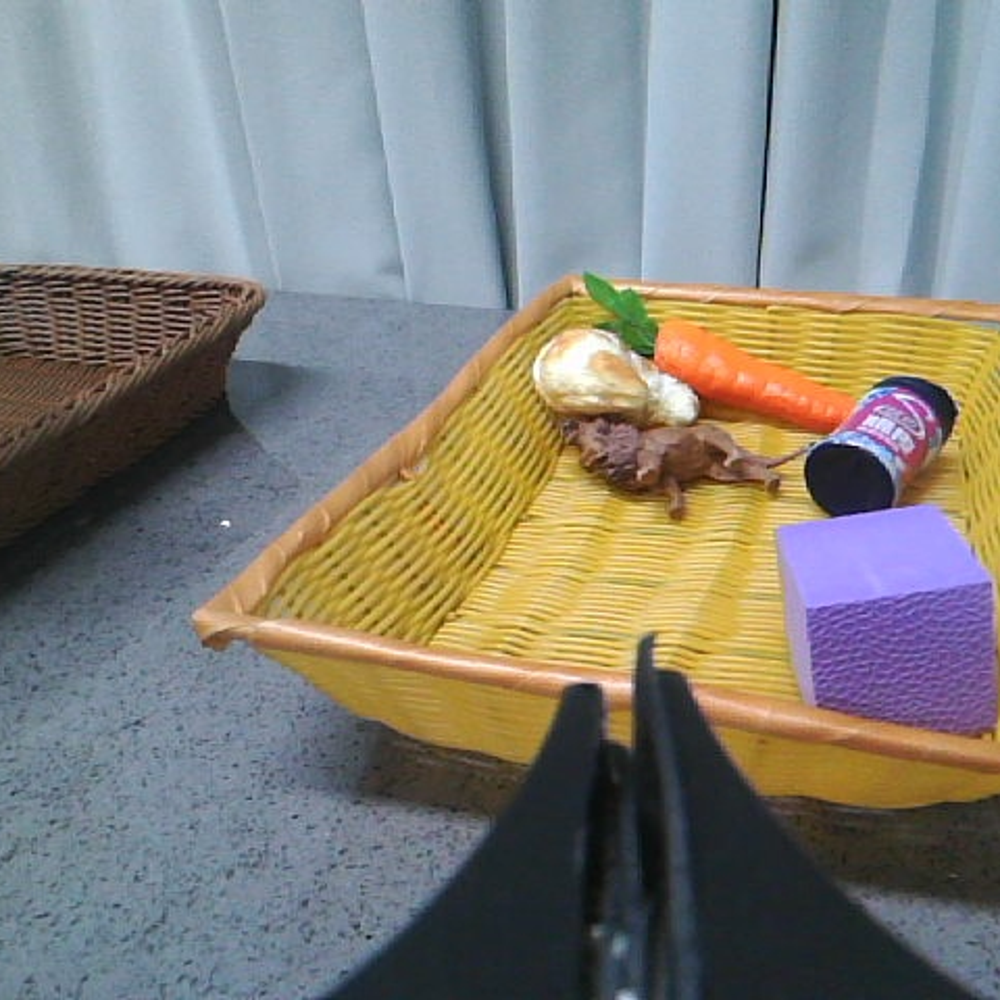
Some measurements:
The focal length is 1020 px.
Q: Which direction, right or left, should a viewer glance to move from the carrot over to the purple block near (890, 594) in this picture?
A: right
Q: If I tell a helper to swap the carrot with the purple block near (890, 594), in which direction would they carry the carrot across the image, right or left?
A: right
Q: Trimming the image upward from its lower edge, which of the carrot or the purple block near (890, 594) is the first to be trimmed off?
A: the purple block
Q: If objects were handed over in order from the top of the image to the bottom, which of the purple block near (890, 594) or the carrot would be handed over first?
A: the carrot
Q: Moving the purple block near (890, 594) and the carrot only sideways so that one eclipses the other as seen from the camera, which does the eclipsing, the purple block near (890, 594) or the carrot?
A: the purple block
